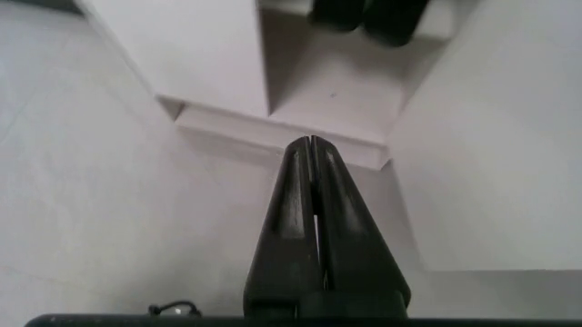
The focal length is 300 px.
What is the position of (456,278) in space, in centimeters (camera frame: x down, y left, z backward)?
(23.1, -33.2, -58.1)

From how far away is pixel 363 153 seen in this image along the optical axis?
674 millimetres

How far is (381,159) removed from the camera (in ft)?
2.20

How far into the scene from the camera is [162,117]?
739 millimetres

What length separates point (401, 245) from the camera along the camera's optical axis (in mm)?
608

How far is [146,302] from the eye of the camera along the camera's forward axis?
1.968 feet

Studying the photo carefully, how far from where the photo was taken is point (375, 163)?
66.0 cm

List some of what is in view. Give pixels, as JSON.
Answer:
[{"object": "black slippers", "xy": [369, 11]}]

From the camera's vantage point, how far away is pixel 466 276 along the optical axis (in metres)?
0.58

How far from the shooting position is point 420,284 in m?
0.58
